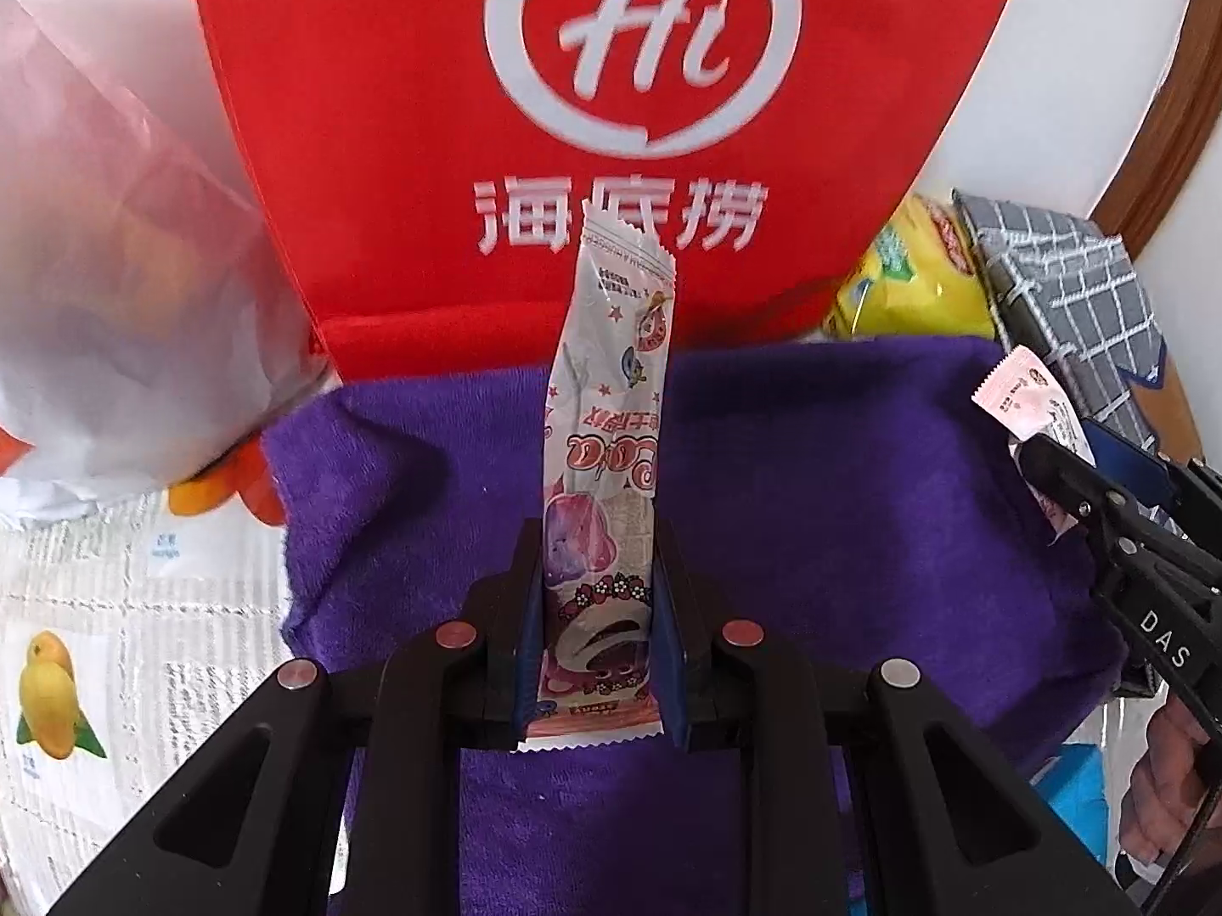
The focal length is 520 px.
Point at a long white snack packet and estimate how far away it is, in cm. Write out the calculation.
Position in the image: (602, 415)
Edges: (545, 471), (655, 477)
Apparent size = √((655 - 545)² + (477 - 471)²) = 110 px
Actual size ≈ 2.2 cm
Distance from the camera = focal length · actual size / apparent size = 520 · 2.2 / 110 = 10.4 cm
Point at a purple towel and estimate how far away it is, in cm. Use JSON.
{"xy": [861, 511], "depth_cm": 20.2}
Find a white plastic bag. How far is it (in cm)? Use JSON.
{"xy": [159, 312], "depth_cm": 12.7}
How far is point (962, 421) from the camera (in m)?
0.22
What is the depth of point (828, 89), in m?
0.12
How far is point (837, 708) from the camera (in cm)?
6.2
